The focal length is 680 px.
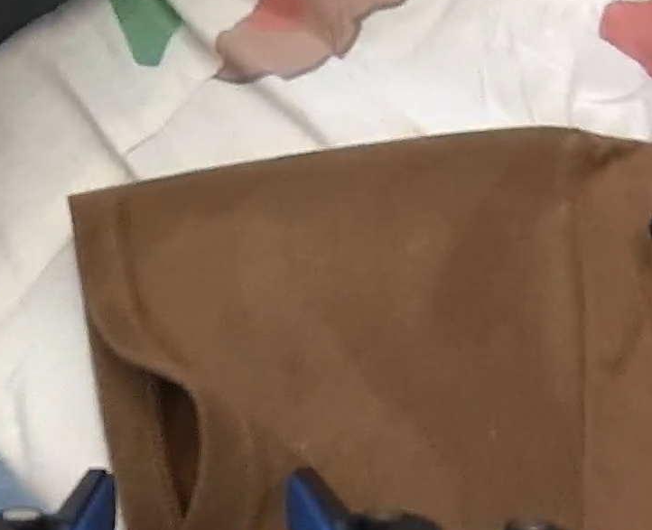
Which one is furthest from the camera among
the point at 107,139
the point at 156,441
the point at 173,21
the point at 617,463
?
the point at 173,21

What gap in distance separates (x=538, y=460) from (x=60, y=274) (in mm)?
180

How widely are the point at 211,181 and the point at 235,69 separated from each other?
7.7 centimetres

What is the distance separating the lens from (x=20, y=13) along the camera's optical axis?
0.280 meters

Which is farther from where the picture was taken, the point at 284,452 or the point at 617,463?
the point at 617,463

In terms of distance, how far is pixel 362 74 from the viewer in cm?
30.2

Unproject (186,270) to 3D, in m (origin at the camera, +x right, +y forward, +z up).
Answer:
(-0.047, 0.221, -0.002)

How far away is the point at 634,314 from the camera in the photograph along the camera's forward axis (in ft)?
0.841

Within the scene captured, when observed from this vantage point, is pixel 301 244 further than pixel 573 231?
No

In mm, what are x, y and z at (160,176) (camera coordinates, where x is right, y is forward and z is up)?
(-64, 252, 35)

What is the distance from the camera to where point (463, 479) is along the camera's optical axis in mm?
201

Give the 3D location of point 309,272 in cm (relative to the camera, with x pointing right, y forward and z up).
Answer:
(-0.6, 22.8, -0.2)

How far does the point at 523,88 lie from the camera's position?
30.8 centimetres

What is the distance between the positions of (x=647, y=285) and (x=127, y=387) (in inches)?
8.50

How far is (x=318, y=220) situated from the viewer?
0.784 feet

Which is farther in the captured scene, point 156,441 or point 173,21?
point 173,21

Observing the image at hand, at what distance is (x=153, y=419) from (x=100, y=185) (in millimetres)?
102

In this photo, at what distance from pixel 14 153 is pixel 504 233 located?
0.650 ft

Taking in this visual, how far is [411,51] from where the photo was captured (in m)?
0.311

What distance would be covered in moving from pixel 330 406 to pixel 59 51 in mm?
209

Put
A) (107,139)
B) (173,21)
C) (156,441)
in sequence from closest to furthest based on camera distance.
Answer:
(156,441), (107,139), (173,21)

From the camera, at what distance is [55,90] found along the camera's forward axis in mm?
271

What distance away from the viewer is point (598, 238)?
0.267 meters
